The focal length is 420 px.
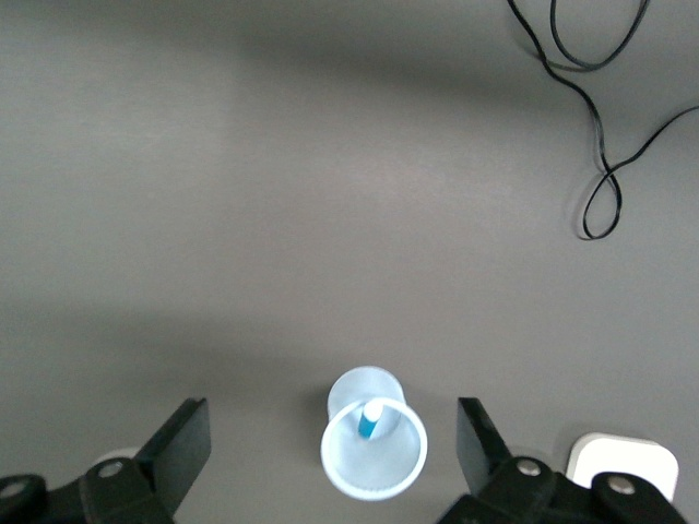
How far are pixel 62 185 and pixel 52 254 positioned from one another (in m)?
0.070

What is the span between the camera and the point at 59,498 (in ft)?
0.341

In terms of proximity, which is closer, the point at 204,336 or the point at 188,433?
the point at 188,433

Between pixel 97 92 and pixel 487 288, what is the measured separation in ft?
1.442

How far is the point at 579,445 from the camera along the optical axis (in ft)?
1.548

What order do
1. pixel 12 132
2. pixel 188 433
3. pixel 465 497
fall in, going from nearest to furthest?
pixel 465 497, pixel 188 433, pixel 12 132

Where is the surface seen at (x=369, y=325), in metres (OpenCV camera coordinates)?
(0.018, 0.066, 0.447)

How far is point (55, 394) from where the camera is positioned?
16.91 inches

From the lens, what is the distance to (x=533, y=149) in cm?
44.3

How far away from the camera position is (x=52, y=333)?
16.68 inches

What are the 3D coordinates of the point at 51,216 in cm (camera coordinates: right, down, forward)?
(-29.7, -4.6, 41.3)

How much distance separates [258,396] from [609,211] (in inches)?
16.82

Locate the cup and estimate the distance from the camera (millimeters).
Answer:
[374, 459], 413 millimeters

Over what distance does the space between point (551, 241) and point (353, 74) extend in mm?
272

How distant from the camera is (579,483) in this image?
46.9 cm

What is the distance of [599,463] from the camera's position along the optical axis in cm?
46.8

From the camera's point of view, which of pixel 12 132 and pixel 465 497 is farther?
pixel 12 132

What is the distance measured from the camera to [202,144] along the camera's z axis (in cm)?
41.8
